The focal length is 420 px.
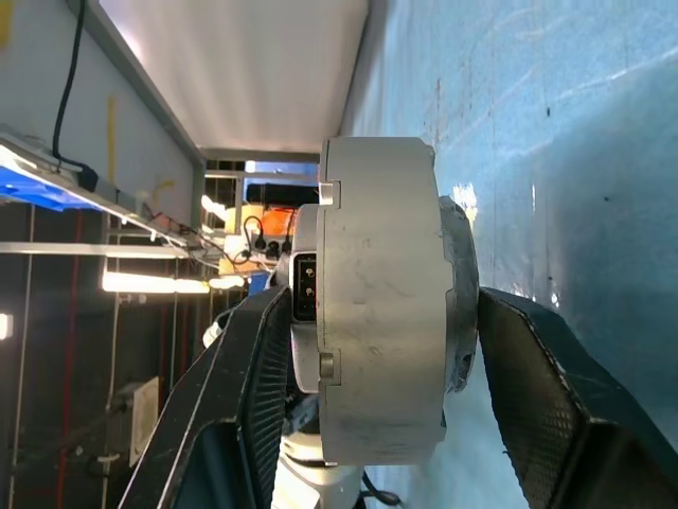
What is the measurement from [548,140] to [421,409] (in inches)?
4.05

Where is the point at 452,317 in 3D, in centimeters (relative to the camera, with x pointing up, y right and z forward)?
(-1.3, 2.6, 9.3)

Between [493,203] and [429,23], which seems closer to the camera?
[493,203]

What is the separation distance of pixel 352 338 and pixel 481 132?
147 millimetres

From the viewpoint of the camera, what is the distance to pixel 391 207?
94mm

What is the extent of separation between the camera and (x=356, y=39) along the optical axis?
70.3cm

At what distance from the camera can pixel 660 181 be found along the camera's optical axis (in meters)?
0.094

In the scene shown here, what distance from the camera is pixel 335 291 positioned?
8.7 centimetres

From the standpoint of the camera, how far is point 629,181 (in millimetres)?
103

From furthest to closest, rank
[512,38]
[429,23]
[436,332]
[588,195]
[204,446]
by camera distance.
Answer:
[429,23] → [512,38] → [588,195] → [436,332] → [204,446]

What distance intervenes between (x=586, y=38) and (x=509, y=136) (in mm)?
47

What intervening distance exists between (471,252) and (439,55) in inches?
8.16

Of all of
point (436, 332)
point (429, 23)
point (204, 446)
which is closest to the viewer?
point (204, 446)

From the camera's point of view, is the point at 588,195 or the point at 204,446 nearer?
the point at 204,446

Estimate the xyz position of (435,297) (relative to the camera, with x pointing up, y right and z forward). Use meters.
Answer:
(-0.008, 0.021, 0.086)

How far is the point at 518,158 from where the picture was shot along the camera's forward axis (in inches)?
6.22

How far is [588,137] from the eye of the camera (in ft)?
0.391

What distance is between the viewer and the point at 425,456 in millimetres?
98

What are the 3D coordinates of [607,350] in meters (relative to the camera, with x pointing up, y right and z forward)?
(-0.024, 0.070, 0.107)

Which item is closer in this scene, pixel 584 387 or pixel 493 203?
pixel 584 387

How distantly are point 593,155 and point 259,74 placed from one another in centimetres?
81.3

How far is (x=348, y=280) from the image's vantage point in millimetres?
87

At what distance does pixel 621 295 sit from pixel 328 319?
7.5 cm
